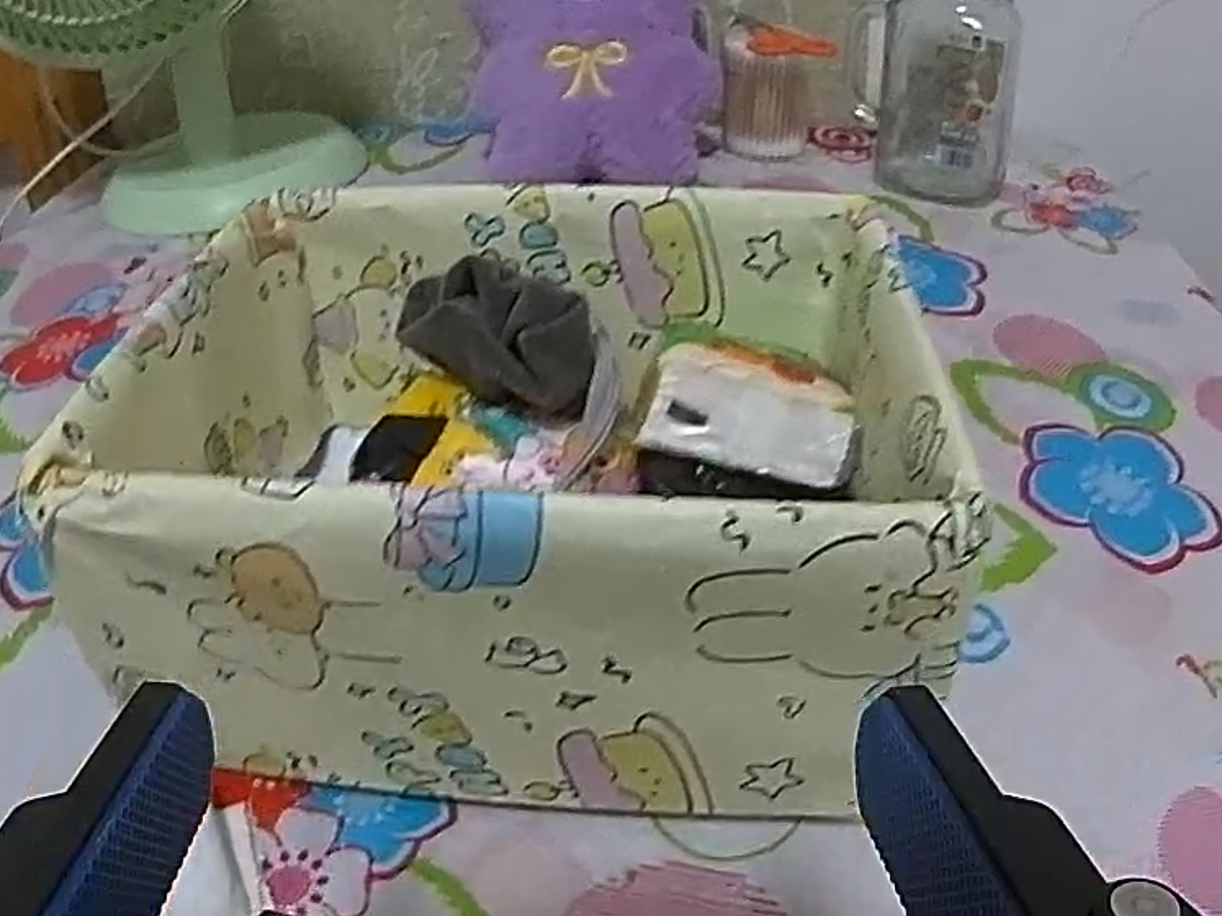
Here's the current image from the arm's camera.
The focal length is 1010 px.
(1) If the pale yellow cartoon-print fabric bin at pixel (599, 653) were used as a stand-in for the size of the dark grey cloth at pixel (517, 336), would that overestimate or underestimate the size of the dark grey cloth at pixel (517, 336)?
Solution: Overestimate.
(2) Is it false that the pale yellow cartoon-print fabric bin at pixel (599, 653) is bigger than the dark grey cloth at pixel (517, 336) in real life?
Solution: No.
